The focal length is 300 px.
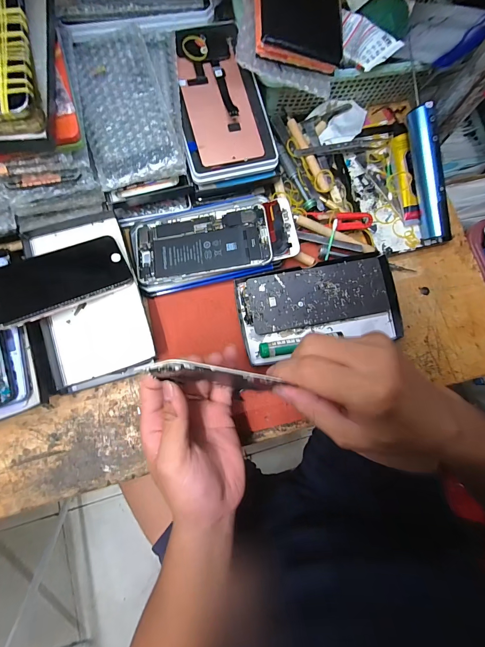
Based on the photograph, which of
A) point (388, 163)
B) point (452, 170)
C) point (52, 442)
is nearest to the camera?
point (52, 442)

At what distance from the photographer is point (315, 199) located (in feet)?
1.25

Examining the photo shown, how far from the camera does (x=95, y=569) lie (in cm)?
87.7

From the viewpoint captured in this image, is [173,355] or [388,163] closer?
[173,355]

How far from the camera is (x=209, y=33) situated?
34.4 cm

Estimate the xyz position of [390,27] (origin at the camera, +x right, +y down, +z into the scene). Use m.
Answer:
(0.162, -0.326, 0.332)

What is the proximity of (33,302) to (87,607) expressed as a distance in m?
1.01

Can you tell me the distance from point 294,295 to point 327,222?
10.3 centimetres

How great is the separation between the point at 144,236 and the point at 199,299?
100 millimetres

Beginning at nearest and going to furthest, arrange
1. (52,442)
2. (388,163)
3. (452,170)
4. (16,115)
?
(16,115) < (52,442) < (388,163) < (452,170)

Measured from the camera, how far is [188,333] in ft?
1.15

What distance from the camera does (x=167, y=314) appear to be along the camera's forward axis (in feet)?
1.16

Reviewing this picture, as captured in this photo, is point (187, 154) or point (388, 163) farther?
point (388, 163)

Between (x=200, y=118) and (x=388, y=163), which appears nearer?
(x=200, y=118)

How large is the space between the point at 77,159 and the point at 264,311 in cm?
24.1

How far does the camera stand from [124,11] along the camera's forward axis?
325mm

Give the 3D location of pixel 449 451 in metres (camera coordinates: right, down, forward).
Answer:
(0.148, 0.091, 0.215)

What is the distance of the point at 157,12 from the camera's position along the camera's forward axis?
332 millimetres

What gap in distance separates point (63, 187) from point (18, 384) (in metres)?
0.20

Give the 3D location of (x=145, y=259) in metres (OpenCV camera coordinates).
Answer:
(-0.115, -0.076, 0.356)

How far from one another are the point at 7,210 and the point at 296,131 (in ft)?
1.13

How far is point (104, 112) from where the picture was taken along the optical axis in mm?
311

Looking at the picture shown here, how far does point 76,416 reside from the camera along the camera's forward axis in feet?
1.07
